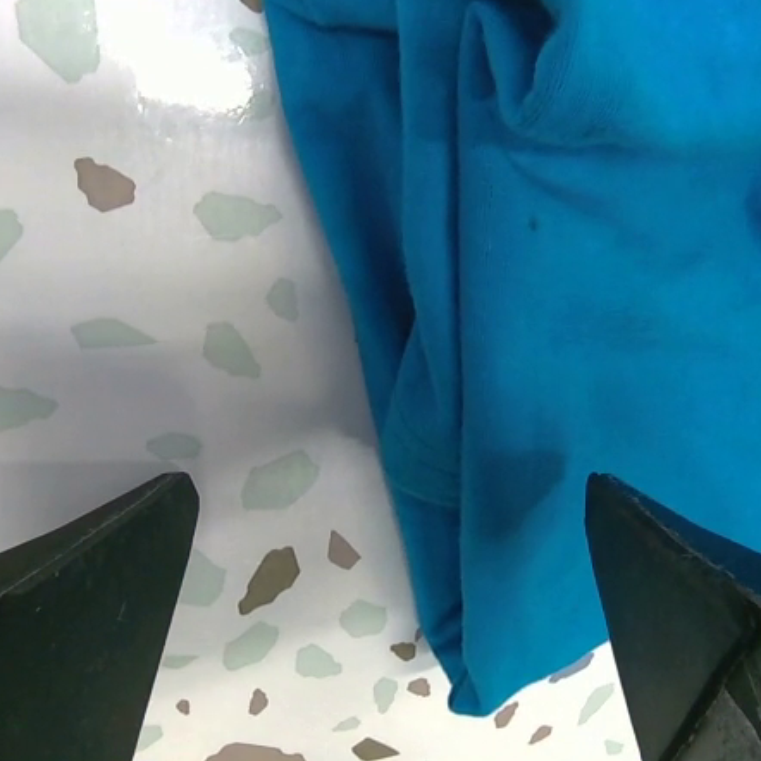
Q1. If I wanted my jaws lined up with the blue cloth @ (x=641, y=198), how far would I slide sideways? Reply in plain English.
A1. Just about 54 mm to the right.

Q2. The blue cloth — how far ahead of the fingertips along the approach axis? Reply in plain English.
A2. It's 39 mm.

